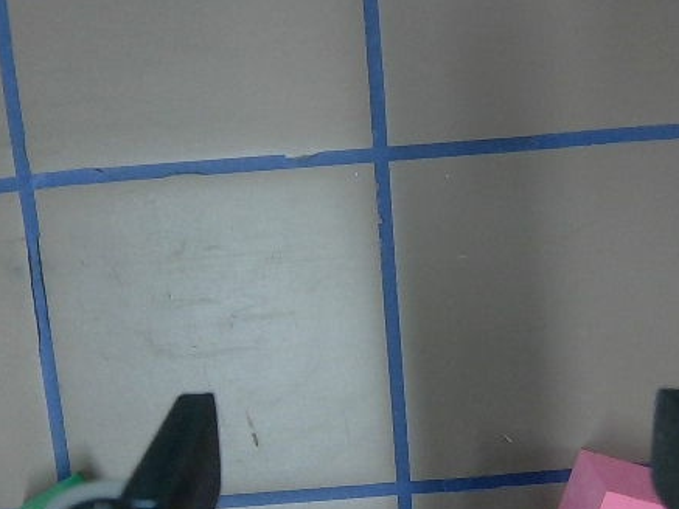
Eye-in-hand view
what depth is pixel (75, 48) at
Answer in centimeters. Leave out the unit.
47.3
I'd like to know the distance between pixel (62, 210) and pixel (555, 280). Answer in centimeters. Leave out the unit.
33.1
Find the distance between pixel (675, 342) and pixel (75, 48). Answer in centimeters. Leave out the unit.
44.3
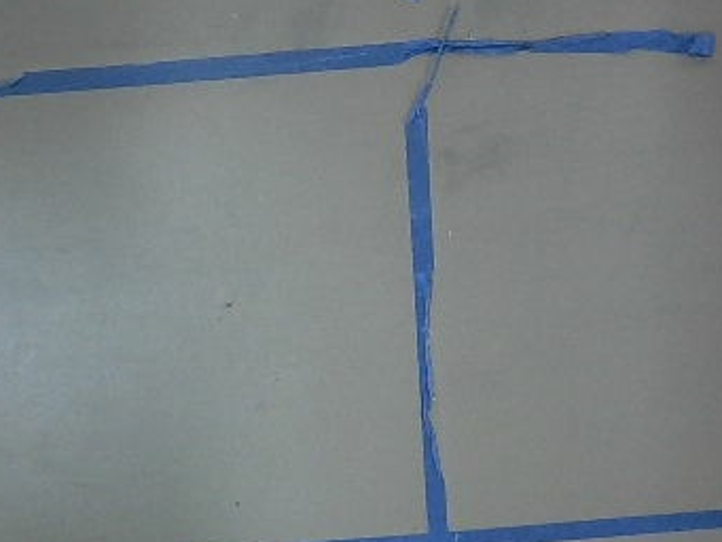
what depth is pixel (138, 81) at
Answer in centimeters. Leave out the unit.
43.5
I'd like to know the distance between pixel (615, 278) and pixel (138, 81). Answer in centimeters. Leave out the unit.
23.7
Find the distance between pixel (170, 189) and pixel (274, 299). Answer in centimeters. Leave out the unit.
7.0
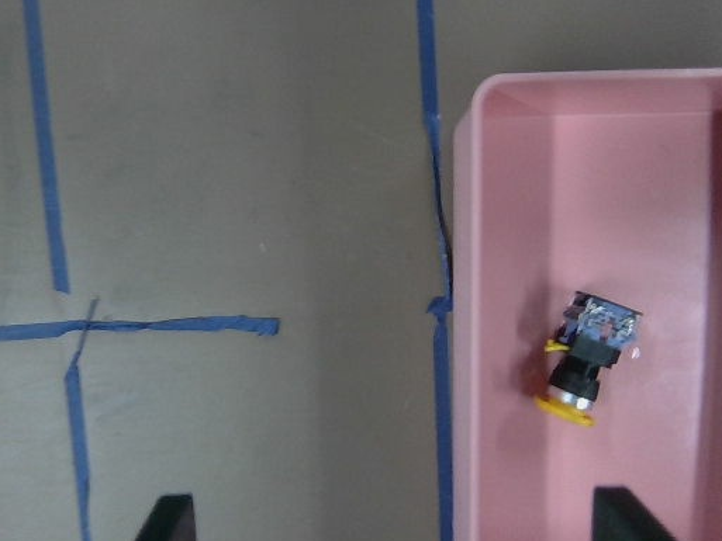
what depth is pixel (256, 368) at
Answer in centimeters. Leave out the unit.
41.8
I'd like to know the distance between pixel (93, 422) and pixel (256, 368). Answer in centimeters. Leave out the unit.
11.2
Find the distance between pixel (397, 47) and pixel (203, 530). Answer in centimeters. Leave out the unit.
33.5
